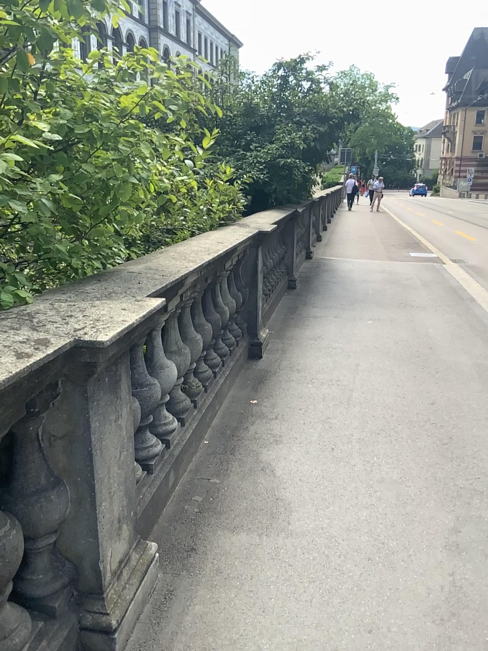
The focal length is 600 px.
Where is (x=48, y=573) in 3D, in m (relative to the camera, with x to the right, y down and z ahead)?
(-0.55, 0.70, 1.69)

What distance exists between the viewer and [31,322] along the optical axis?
1.51 meters

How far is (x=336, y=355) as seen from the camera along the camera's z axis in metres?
4.72

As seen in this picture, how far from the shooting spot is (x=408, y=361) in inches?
182

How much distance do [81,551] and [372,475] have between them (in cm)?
162

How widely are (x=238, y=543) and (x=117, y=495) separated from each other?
710 mm

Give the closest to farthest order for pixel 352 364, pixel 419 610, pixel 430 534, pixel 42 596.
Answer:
1. pixel 42 596
2. pixel 419 610
3. pixel 430 534
4. pixel 352 364

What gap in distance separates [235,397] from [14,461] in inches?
91.8

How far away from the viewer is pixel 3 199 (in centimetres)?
183

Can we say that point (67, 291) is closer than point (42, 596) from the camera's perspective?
No

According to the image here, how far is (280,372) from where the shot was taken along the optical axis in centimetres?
433

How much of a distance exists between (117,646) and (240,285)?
2940 mm

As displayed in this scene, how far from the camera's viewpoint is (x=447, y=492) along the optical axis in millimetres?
2844

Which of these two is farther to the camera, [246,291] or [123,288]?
[246,291]

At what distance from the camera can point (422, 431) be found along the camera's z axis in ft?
11.4

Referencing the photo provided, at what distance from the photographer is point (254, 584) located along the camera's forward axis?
215 centimetres

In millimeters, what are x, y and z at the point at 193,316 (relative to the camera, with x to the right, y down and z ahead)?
(-278, -49, 3278)

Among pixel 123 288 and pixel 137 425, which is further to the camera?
pixel 137 425

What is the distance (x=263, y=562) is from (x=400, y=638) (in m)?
0.57

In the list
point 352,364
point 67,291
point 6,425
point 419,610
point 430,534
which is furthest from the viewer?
point 352,364

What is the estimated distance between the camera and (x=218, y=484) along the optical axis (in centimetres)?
283

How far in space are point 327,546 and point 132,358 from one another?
3.65ft

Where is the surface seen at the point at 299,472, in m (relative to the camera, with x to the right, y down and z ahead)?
(0.28, 0.73, 2.96)
